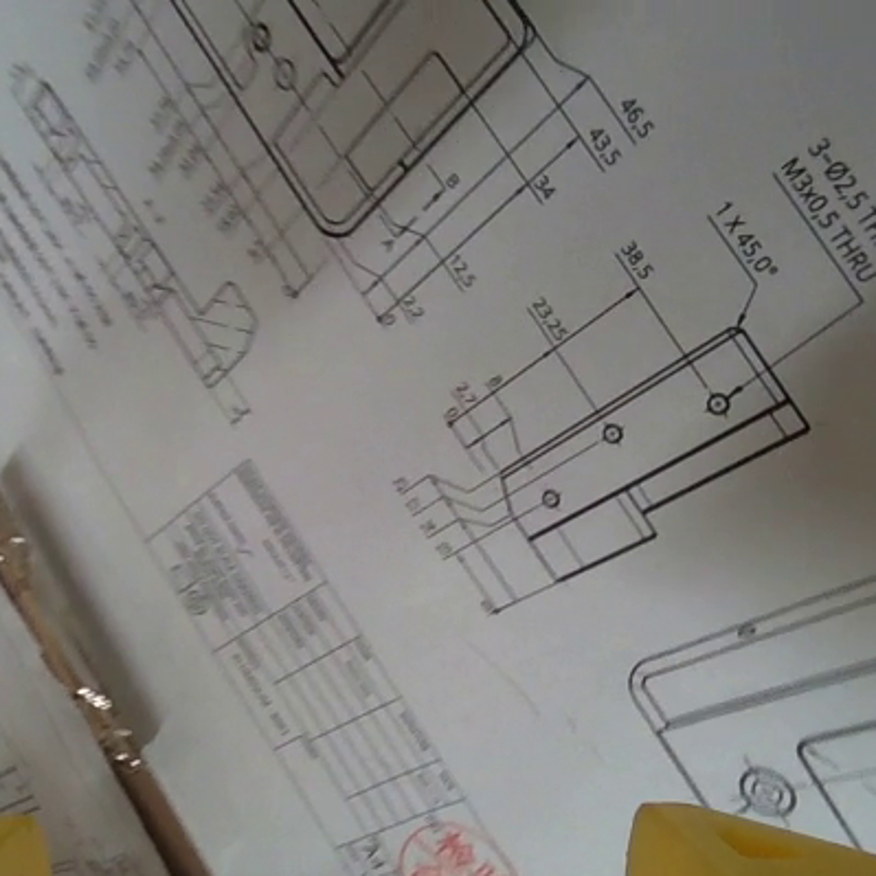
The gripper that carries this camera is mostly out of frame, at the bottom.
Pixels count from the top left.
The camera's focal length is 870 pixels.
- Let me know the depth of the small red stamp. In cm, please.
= 17.5
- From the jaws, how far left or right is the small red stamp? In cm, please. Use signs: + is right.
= 2.6
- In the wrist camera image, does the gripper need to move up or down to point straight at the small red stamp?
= down
